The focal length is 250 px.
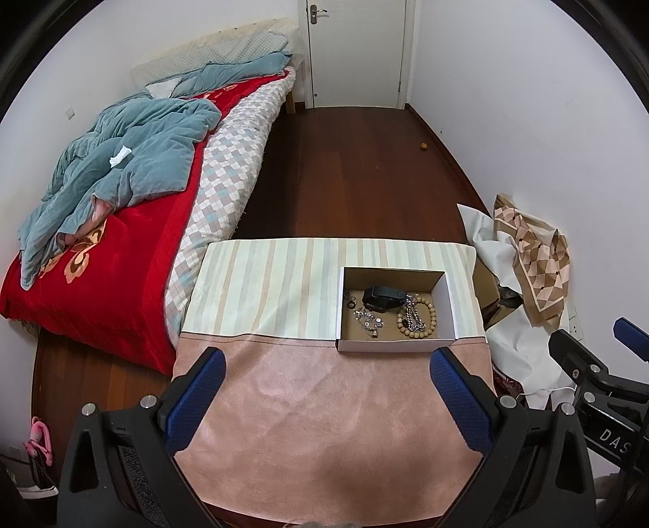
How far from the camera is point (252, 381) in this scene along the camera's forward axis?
0.364 meters

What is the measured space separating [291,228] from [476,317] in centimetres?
88.4

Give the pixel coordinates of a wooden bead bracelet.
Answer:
[430,321]

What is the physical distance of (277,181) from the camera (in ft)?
4.288

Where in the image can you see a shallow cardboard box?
(444, 301)

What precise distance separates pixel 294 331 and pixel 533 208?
996mm

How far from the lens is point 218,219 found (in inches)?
21.69

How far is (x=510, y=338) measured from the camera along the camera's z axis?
661 millimetres

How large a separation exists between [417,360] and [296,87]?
2270mm

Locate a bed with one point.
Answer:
(114, 211)

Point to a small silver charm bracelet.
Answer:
(367, 318)

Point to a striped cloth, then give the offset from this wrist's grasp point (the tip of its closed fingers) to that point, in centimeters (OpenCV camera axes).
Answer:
[268, 284], offset (-10.9, -1.8, 32.8)

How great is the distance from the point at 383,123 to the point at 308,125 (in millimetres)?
601

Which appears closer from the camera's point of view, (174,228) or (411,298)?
(411,298)

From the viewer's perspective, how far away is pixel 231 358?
37.5cm

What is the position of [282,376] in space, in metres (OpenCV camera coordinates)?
(-0.071, 0.159, 0.370)

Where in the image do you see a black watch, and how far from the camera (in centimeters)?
(383, 299), 39.1 centimeters

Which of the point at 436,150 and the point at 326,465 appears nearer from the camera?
the point at 326,465

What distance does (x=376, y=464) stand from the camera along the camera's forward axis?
290 millimetres

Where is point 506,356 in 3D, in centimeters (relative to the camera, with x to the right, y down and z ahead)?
(59.1, 26.4, 63.0)

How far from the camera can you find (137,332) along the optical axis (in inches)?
16.18

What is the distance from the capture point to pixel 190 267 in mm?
458

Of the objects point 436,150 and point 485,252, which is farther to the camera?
point 436,150
